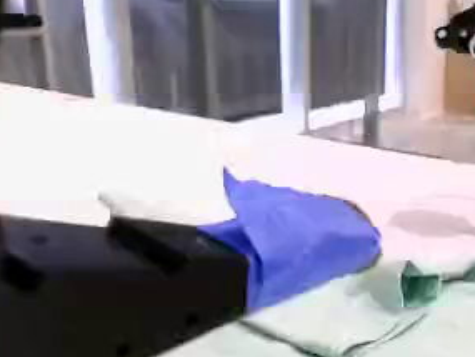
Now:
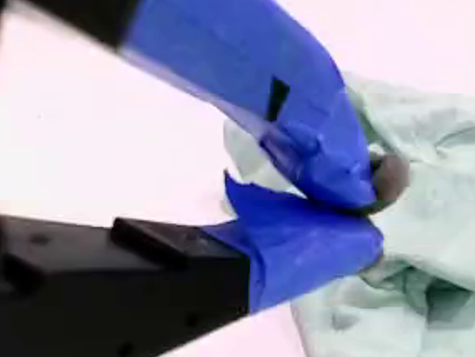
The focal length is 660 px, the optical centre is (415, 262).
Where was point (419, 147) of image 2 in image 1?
hidden
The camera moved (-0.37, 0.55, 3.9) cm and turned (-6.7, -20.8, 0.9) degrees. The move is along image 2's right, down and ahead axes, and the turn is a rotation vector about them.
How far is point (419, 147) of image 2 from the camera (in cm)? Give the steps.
Match in image 1: hidden, so can't triangulate
Estimated depth ~ 18.9 cm
